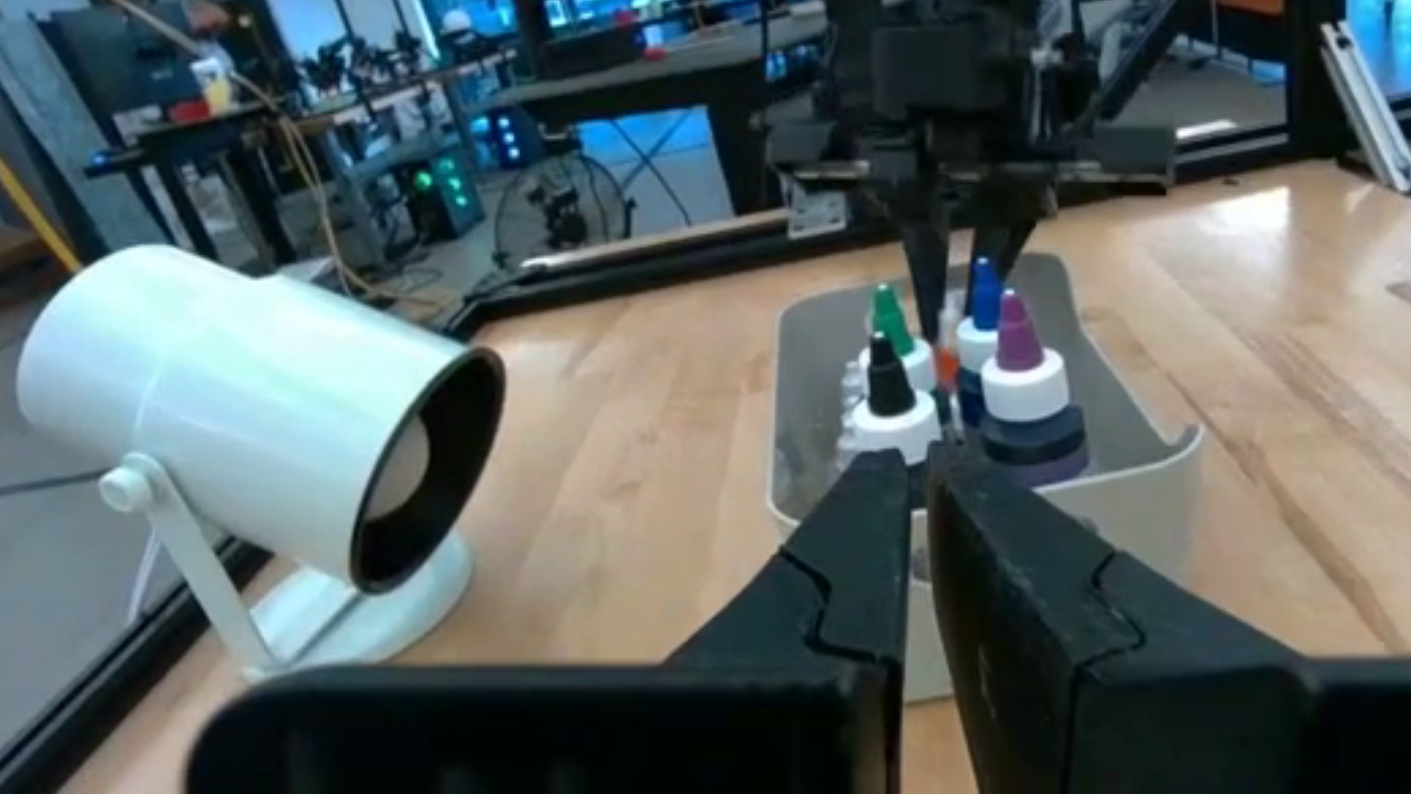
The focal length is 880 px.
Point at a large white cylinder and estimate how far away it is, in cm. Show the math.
Location: (205, 368)
Edges: (208, 518), (302, 283)
Apparent size = sqrt((302 - 208)**2 + (518 - 283)**2) = 253 px
Real size ~ 9.9 cm
Depth = focal length * real size / apparent size = 880 * 9.9 / 253 = 34.4 cm
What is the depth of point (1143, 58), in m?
0.723
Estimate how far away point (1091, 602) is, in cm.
6.6
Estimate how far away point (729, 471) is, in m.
0.471
